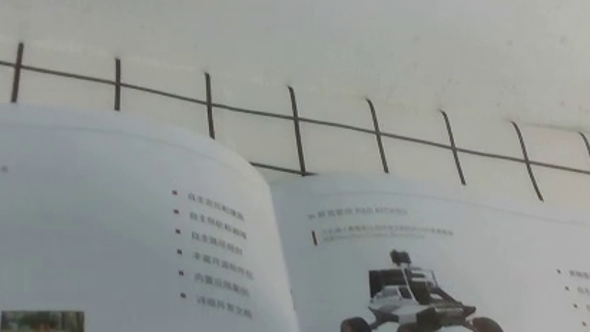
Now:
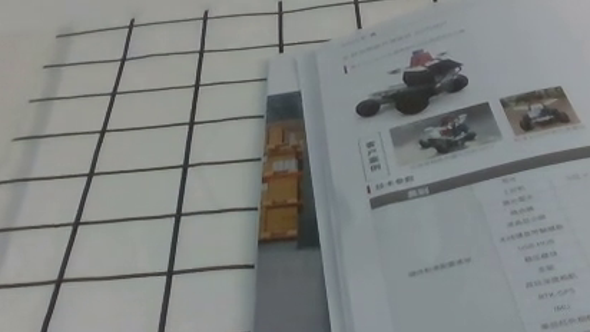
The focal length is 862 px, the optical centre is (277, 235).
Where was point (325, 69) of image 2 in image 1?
out of view
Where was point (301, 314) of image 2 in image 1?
out of view
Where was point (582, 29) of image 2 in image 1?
[148, 215]
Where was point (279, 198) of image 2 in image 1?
out of view
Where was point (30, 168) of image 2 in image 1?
out of view
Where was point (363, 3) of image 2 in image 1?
out of view
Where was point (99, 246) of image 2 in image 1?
out of view
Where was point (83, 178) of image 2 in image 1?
out of view
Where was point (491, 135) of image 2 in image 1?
out of view
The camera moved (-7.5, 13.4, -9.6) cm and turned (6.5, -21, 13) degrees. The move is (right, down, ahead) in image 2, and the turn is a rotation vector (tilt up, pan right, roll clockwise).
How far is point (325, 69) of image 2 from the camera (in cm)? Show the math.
Match in image 1: out of view, so can't triangulate
Depth ≈ 48.8 cm
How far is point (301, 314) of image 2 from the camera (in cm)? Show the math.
Match in image 1: out of view, so can't triangulate
Depth ≈ 34.0 cm
